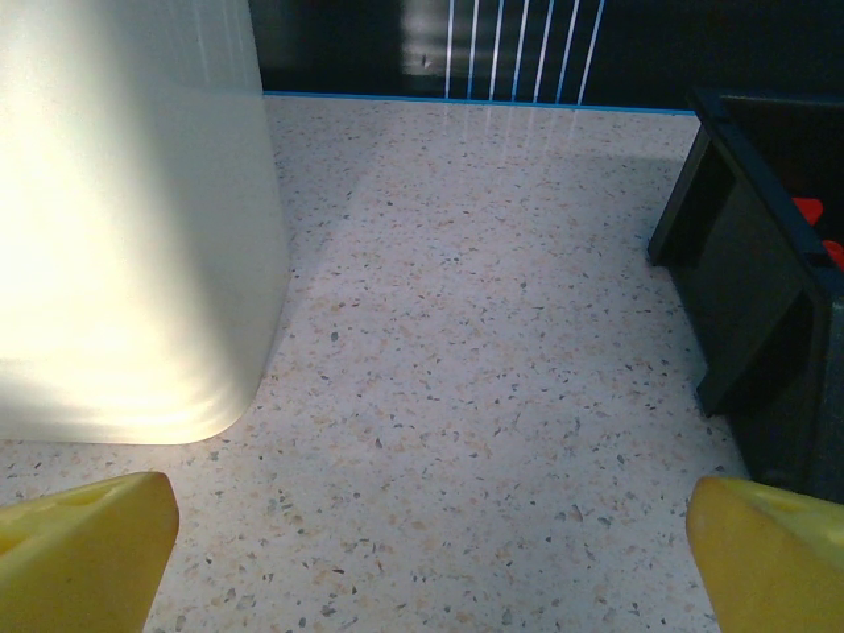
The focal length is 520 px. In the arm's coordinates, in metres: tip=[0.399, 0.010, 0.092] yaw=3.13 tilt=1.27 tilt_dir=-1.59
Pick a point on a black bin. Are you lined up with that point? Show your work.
Black bin: at (757, 277)
Spot straight below the gripper: (417, 629)
Offset right in the picture ≈ 0.118 m
Offset up in the picture ≈ 0.099 m
Picture right, in the arm's axes = (cos(yaw), sin(yaw)) = (cos(3.13), sin(3.13)) = (-1.000, 0.012)
Picture up, in the arm's axes = (-sin(yaw), cos(yaw)) = (-0.012, -1.000)
Move = offset right * picture right + offset up * picture up = 0.118 * (-1.000, 0.012) + 0.099 * (-0.012, -1.000) = (-0.119, -0.098) m
Target = tip + move = (0.399, 0.010) + (-0.119, -0.098) = (0.280, -0.088) m
Distance to move = sqrt((-0.119)^2 + (-0.098)^2) = 0.154 m
Lined up (within 0.02 m)? 0.154 >= 0.02, so no
